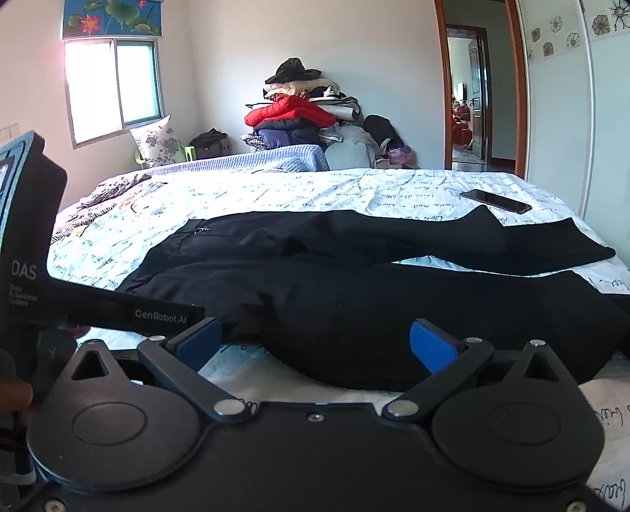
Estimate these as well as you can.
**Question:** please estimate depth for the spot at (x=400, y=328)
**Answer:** 24.4 cm.

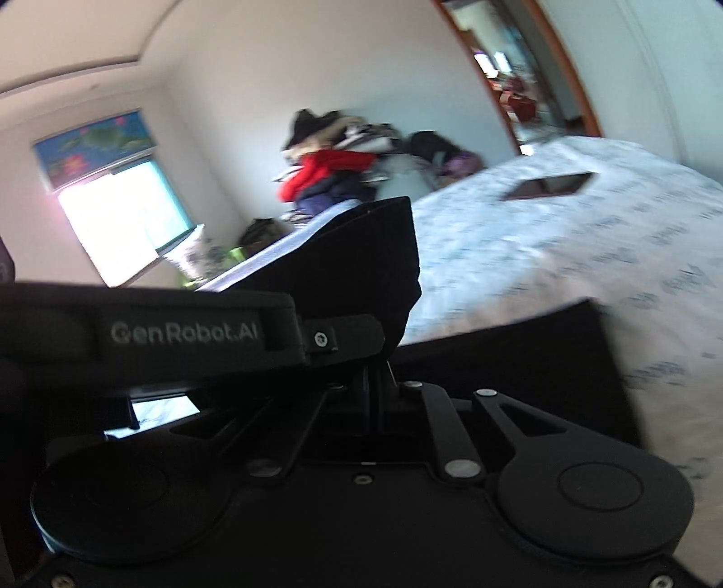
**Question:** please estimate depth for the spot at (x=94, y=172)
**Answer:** 201.1 cm.

